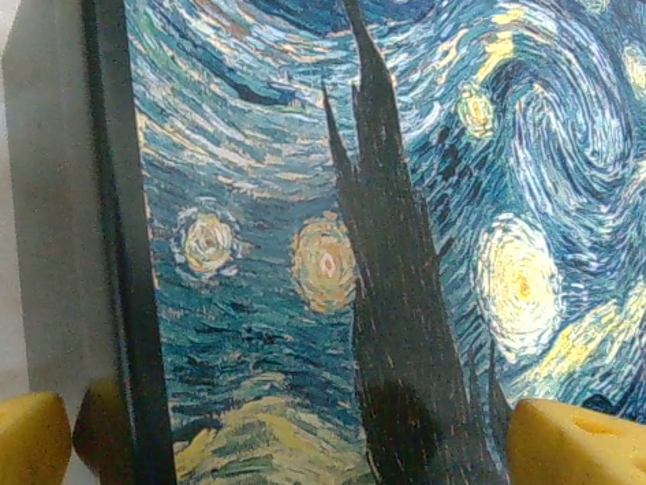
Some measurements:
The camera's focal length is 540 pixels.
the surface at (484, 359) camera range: 4 in
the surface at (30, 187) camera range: 4 in
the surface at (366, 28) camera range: 4 in
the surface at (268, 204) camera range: 3 in
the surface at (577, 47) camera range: 6 in
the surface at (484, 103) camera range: 5 in
